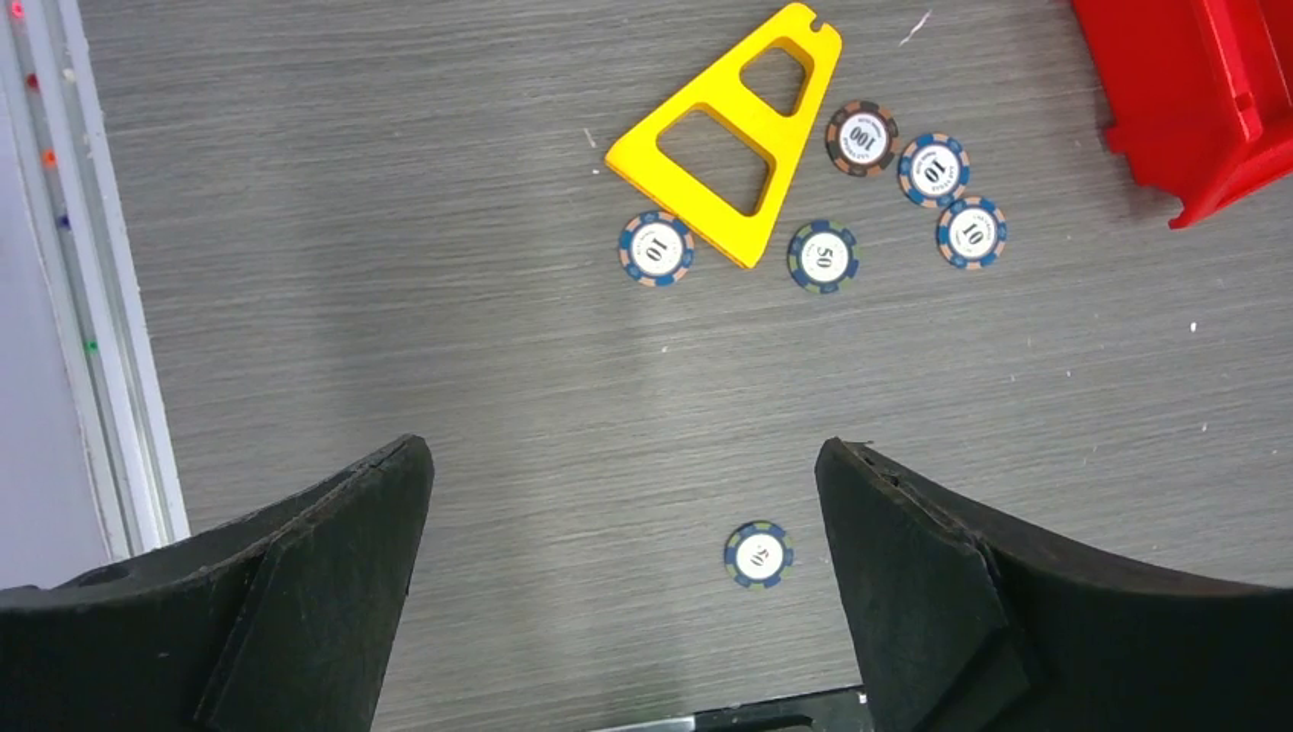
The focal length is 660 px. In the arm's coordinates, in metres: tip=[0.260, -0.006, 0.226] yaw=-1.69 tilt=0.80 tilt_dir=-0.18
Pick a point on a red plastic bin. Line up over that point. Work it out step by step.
Red plastic bin: pixel (1191, 57)
Going straight down, the gripper lands at: (613, 371)
Gap right in the image ≈ 0.267 m
Gap up in the image ≈ 0.150 m
Image right, in the arm's axes = (cos(yaw), sin(yaw)) = (cos(-1.69), sin(-1.69)) = (-0.119, -0.993)
Image up, in the arm's axes = (-sin(yaw), cos(yaw)) = (0.993, -0.119)
Move = gap right × image right + gap up × image up = 0.267 × (-0.119, -0.993) + 0.150 × (0.993, -0.119) = (0.117, -0.283) m
Goal = tip + move = (0.260, -0.006) + (0.117, -0.283) = (0.377, -0.289) m
Length of the move = √(0.117² + (-0.283)²) = 0.306 m
Lined up to begin with (within 0.02 m)? 0.306 ≥ 0.02, so no
